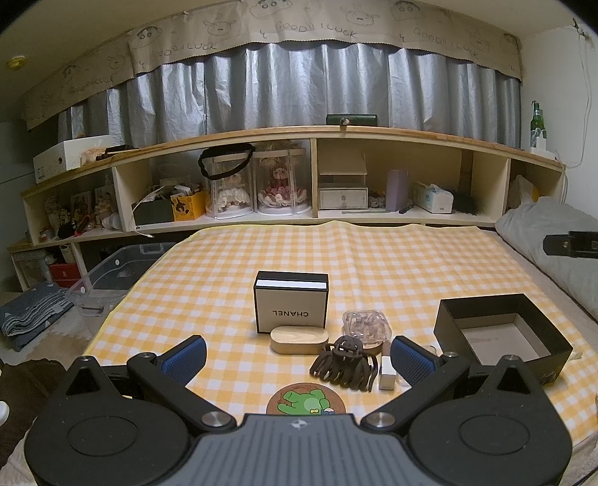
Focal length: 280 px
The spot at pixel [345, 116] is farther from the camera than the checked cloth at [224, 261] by 14 cm.
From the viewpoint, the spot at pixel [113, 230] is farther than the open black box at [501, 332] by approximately 50 cm.
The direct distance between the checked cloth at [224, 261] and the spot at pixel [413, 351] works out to 61 cm.
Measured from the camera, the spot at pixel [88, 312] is 60 cm away.
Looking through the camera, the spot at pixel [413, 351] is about 11 cm away.
